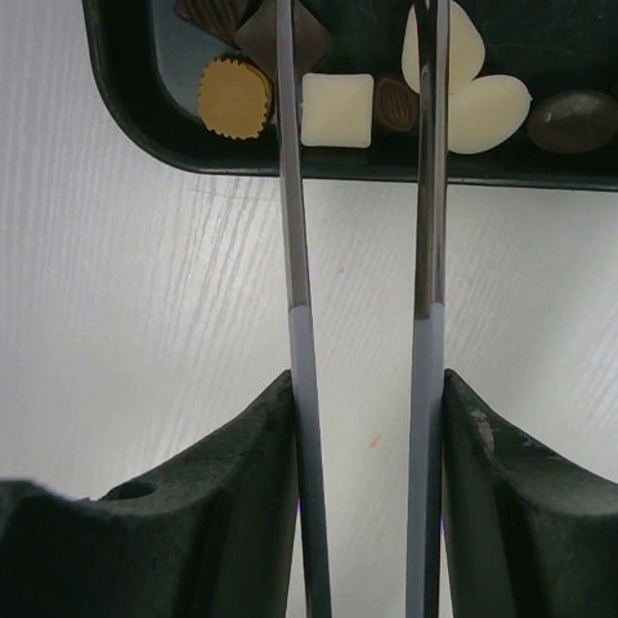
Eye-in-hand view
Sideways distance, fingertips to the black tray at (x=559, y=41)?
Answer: Right by 0.077 m
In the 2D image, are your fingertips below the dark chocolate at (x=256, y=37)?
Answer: Yes
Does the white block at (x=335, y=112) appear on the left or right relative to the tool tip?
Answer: Left
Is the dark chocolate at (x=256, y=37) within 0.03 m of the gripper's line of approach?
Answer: No
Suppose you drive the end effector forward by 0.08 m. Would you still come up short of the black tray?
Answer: Yes
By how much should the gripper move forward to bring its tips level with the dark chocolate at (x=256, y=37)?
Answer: 0.125 m
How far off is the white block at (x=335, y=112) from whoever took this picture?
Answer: 0.215 m
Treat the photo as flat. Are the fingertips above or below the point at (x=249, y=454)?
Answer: Above
